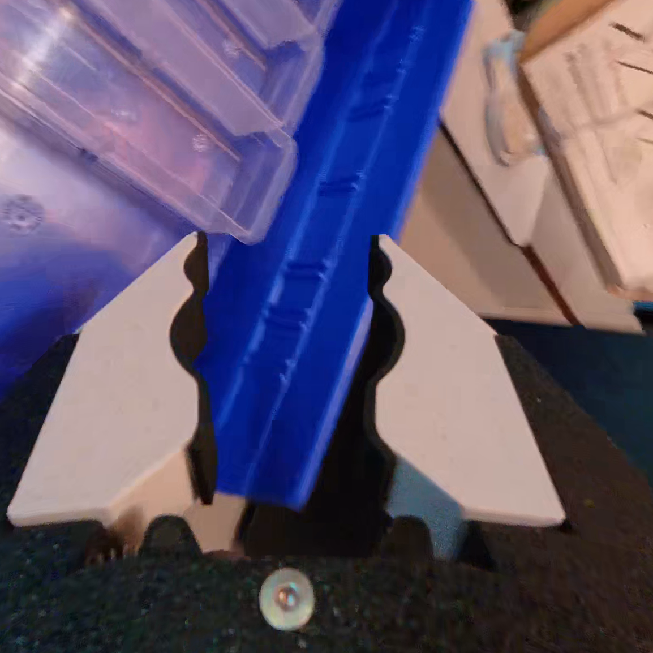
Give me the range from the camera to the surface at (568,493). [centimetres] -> Roughly 7.1 cm
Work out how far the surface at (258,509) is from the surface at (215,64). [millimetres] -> Roughly 235 mm
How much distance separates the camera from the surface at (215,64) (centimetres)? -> Roughly 19.0 cm
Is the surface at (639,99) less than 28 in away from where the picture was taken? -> Yep
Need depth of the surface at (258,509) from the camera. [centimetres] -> Roughly 27.0 cm
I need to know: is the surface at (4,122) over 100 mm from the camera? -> Yep
